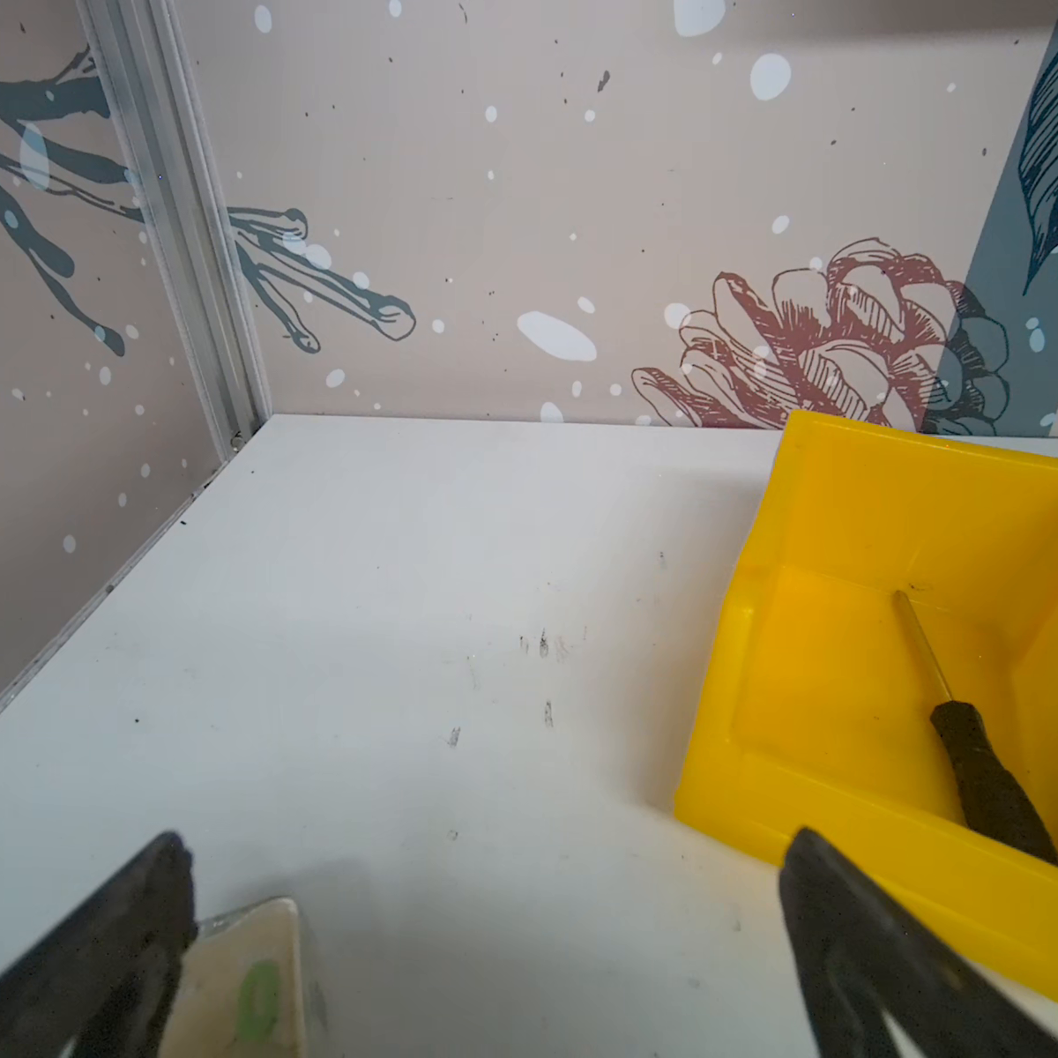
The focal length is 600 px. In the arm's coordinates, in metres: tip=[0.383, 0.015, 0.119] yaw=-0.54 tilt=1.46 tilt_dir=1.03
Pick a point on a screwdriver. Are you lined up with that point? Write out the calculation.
Screwdriver: pixel (998, 809)
Spot straight below the gripper: below the image
Error right in the image ≈ 0.166 m
Error up in the image ≈ 0.059 m
Image right, in the arm's axes = (cos(yaw), sin(yaw)) = (cos(-0.54), sin(-0.54)) = (0.858, -0.514)
Image up, in the arm's axes = (-sin(yaw), cos(yaw)) = (0.514, 0.858)
Move = error right * image right + error up * image up = 0.166 * (0.858, -0.514) + 0.059 * (0.514, 0.858) = (0.173, -0.035) m
Target = tip + move = (0.383, 0.015) + (0.173, -0.035) = (0.556, -0.020) m
Distance to move = sqrt(0.173^2 + (-0.035)^2) = 0.177 m
Lined up (within 0.02 m)? 0.177 >= 0.02, so no
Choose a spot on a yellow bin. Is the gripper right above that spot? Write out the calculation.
Yellow bin: pixel (1022, 548)
Spot straight below the gripper: below the image
Error right in the image ≈ 0.230 m
Error up in the image ≈ 0.149 m
Image right, in the arm's axes = (cos(yaw), sin(yaw)) = (cos(-0.54), sin(-0.54)) = (0.858, -0.514)
Image up, in the arm's axes = (-sin(yaw), cos(yaw)) = (0.514, 0.858)
Move = error right * image right + error up * image up = 0.230 * (0.858, -0.514) + 0.149 * (0.514, 0.858) = (0.274, 0.010) m
Target = tip + move = (0.383, 0.015) + (0.274, 0.010) = (0.657, 0.025) m
Distance to move = sqrt(0.274^2 + 0.010^2) = 0.274 m
Lined up (within 0.02 m)? 0.274 >= 0.02, so no
